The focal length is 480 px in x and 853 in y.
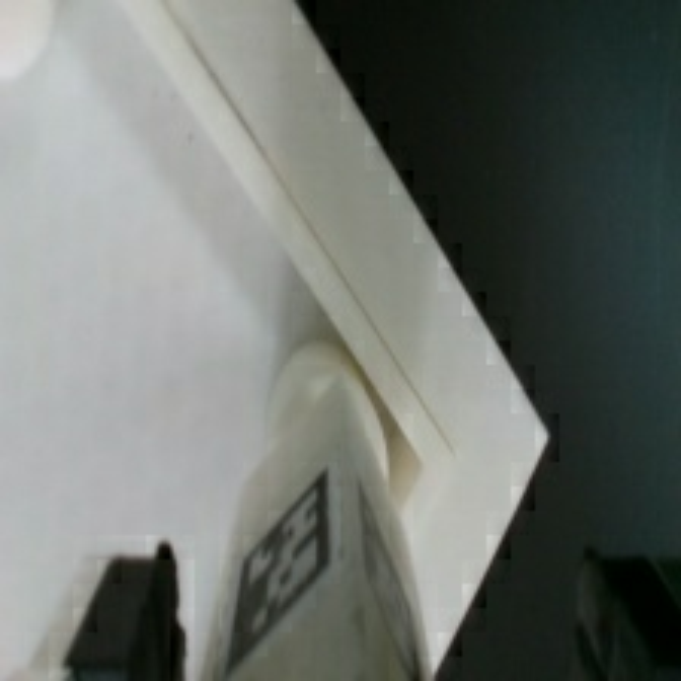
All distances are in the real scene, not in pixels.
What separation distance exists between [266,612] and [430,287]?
0.067 m

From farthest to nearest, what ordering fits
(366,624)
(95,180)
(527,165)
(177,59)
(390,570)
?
(527,165) → (95,180) → (177,59) → (390,570) → (366,624)

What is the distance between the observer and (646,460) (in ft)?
0.570

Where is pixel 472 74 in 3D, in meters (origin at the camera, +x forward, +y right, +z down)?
(0.150, 0.040, -0.046)

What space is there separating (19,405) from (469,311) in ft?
0.412

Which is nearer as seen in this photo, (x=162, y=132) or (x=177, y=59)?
(x=177, y=59)

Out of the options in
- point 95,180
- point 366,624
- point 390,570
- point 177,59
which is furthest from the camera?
point 95,180

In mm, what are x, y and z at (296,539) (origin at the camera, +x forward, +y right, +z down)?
(84, -9, 20)

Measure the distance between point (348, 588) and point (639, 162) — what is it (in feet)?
0.481

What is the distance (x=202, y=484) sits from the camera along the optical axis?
0.145m

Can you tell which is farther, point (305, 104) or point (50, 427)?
point (50, 427)

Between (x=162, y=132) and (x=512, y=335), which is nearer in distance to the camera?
(x=162, y=132)

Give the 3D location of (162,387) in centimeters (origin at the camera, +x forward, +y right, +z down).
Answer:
(14.1, -5.4, 0.9)

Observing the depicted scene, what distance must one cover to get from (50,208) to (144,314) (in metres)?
0.029

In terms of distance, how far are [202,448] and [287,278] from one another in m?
0.039

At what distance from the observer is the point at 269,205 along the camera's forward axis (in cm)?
11.6

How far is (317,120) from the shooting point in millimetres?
116

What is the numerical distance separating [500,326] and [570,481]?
0.042 meters

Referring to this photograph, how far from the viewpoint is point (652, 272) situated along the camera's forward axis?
16.7 cm

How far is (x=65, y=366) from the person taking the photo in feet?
0.447

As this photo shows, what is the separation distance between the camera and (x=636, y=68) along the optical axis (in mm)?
159

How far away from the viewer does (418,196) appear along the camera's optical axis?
15.1cm

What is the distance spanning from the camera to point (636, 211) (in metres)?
0.164
